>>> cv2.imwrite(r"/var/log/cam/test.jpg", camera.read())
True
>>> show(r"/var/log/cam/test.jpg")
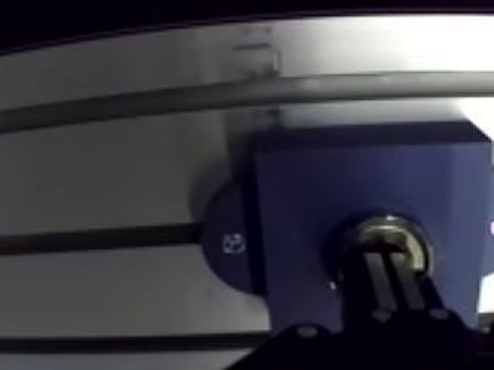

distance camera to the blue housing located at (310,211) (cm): 17.7
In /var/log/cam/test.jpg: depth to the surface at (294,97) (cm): 19.2
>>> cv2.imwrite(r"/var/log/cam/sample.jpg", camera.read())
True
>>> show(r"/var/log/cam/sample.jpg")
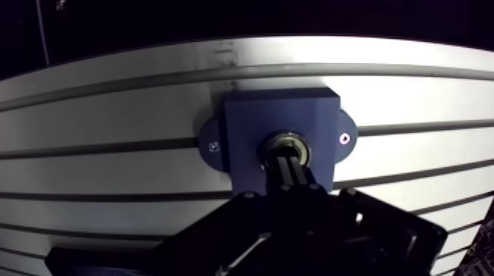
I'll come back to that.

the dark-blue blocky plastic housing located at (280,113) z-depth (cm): 17.7
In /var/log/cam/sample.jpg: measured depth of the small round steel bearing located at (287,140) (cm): 17.9
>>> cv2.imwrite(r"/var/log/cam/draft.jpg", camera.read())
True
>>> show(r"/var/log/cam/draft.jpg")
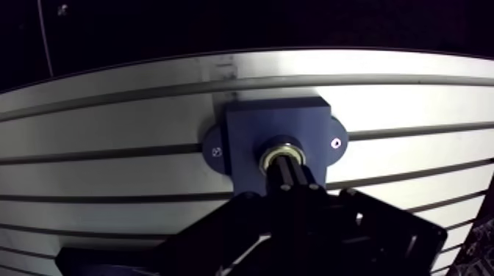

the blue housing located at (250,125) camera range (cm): 20.0
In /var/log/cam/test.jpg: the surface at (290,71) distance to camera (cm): 18.5
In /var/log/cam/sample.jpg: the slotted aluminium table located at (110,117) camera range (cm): 20.1
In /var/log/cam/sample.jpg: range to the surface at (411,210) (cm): 24.9
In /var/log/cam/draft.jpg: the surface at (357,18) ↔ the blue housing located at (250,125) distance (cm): 11.9
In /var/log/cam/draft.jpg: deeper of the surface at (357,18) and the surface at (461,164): surface at (461,164)
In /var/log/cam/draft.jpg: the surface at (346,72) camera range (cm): 20.4
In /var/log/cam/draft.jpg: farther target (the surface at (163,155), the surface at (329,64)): surface at (163,155)
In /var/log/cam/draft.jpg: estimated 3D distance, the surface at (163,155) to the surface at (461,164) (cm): 32.1
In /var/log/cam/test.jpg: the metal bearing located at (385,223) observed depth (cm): 17.2
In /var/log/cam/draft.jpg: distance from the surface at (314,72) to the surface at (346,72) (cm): 2.6
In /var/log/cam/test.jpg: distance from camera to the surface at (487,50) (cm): 17.8
